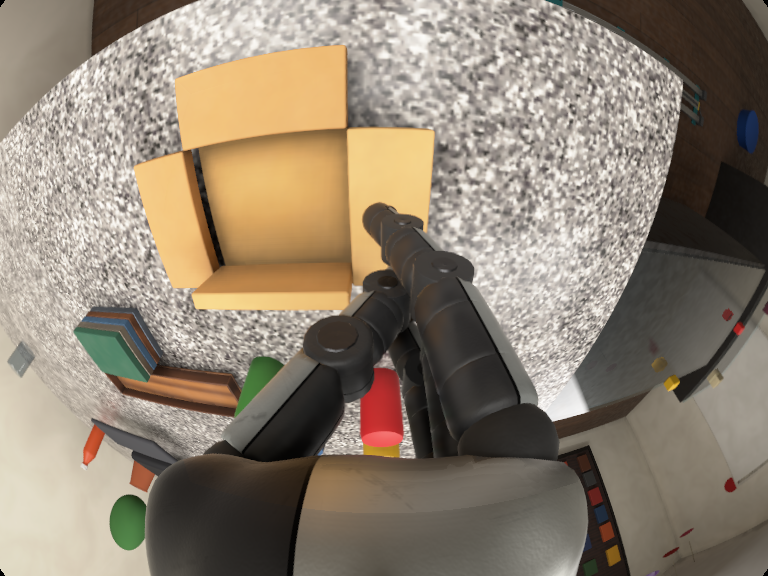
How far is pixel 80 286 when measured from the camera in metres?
0.259

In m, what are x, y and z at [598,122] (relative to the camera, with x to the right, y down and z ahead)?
(0.199, -0.153, 0.182)

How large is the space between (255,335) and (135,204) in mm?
207

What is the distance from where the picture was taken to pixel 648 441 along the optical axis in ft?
9.137

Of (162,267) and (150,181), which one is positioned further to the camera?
(162,267)

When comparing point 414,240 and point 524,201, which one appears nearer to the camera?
point 414,240

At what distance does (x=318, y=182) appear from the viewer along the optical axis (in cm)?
21.4

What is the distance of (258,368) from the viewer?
0.324 metres

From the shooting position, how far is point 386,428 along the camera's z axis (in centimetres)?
29.0

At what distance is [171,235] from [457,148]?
0.843ft

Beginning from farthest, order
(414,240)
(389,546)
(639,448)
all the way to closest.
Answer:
(639,448)
(414,240)
(389,546)

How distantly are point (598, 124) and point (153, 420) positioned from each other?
3.161 feet

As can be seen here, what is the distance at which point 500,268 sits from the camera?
0.903 ft

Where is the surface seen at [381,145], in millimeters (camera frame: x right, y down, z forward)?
(-2, -96, 178)

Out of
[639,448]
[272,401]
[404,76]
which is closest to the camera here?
[272,401]

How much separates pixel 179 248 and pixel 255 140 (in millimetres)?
119

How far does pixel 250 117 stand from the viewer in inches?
6.23

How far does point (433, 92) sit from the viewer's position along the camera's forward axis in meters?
0.178

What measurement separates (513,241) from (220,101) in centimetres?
27.7

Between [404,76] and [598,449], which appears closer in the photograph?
[404,76]

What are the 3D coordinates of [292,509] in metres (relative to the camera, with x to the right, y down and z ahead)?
(-0.011, 0.026, 0.025)

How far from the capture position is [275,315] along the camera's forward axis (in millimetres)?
300

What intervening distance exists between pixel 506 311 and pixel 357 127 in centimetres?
25.0
